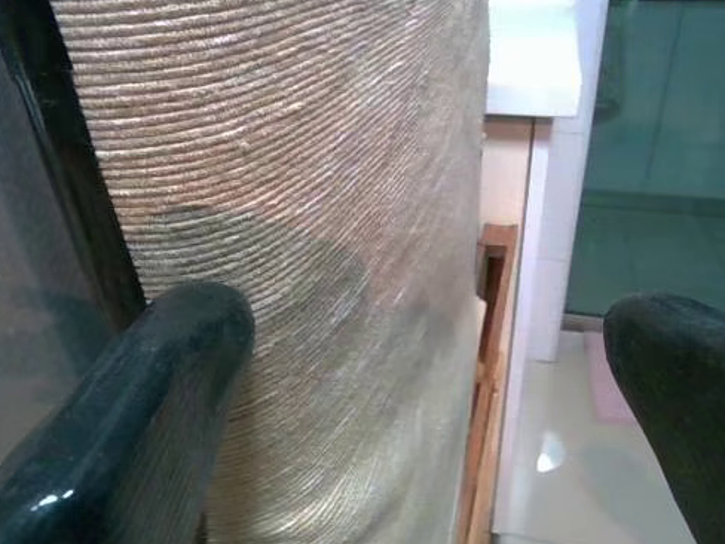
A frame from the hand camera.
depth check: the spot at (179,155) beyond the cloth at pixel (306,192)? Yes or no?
no
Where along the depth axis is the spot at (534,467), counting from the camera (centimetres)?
103.5
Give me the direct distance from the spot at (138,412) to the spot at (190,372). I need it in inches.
0.4
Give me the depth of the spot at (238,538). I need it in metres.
0.145
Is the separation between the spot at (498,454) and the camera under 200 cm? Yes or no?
yes
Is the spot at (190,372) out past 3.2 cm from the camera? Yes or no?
yes
